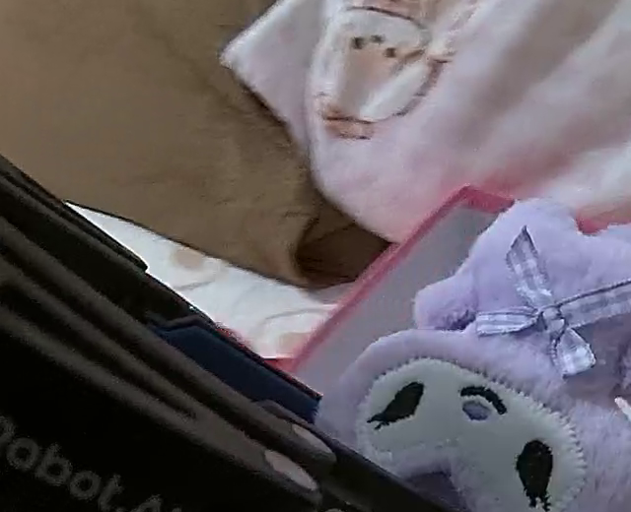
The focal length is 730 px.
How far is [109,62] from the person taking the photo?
56.3cm

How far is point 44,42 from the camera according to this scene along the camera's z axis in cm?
60.5

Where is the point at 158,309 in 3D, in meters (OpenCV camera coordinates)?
(-0.031, 0.010, 0.144)

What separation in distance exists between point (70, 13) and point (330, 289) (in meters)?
0.340

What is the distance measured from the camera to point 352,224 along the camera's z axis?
1.760 ft

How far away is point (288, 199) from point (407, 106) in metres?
0.112

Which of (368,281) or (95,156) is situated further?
(95,156)

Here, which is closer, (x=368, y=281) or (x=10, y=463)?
(x=10, y=463)

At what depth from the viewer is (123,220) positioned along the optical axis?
0.573 meters

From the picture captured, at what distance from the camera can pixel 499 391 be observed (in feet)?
0.434

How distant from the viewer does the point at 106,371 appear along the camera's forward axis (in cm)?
6.8

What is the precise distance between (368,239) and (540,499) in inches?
16.39

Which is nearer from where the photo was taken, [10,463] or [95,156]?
[10,463]

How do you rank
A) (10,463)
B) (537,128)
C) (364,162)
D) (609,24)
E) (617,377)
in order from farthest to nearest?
1. (364,162)
2. (537,128)
3. (609,24)
4. (617,377)
5. (10,463)

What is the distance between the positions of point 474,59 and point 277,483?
0.368 metres

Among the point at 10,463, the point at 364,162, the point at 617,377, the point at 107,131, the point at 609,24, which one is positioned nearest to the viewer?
the point at 10,463

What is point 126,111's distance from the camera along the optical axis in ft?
1.820

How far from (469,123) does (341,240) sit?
0.492 ft

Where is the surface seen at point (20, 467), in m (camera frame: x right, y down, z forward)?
(-0.028, 0.018, 0.061)

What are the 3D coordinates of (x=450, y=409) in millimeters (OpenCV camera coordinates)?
(25, 29, 133)

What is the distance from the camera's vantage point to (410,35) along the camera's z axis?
0.418 m

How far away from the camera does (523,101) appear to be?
40.1 cm
